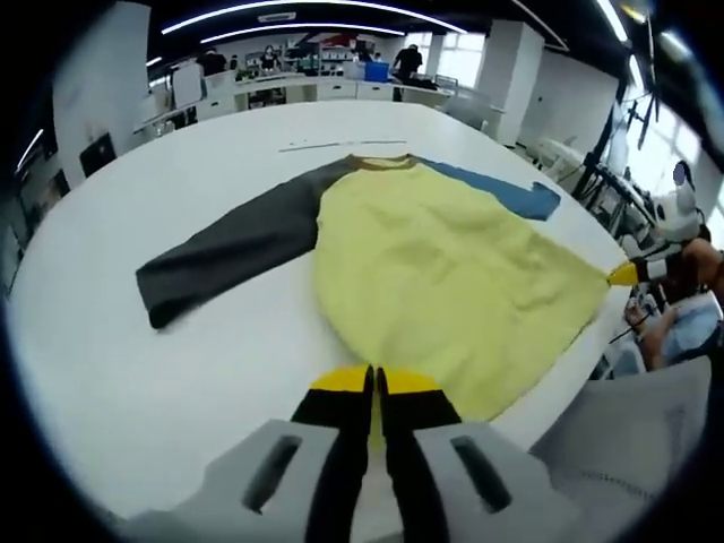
Query: Need depth of the spot at pixel <428, 289> from the camera. Use cm. No need to be exact. Number only.
Result: 22
Query: Which is further off, the spot at pixel <315, 360> or the spot at pixel <380, 299>?
Result: spot at pixel <380, 299>
Query: How distant is the spot at pixel <283, 244> from the shirt at <440, 282>, in cm? No need to be exact. Number only.
Result: 17
Query: camera to the shirt at <440, 282> distance pls
Use cm. No need to be exact. Number only.
Result: 23
